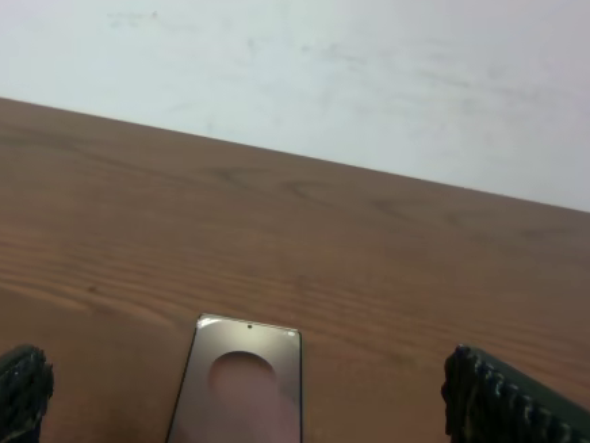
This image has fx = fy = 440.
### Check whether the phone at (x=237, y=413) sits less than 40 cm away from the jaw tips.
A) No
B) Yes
B

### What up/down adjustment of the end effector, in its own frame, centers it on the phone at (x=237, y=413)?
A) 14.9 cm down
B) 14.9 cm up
A

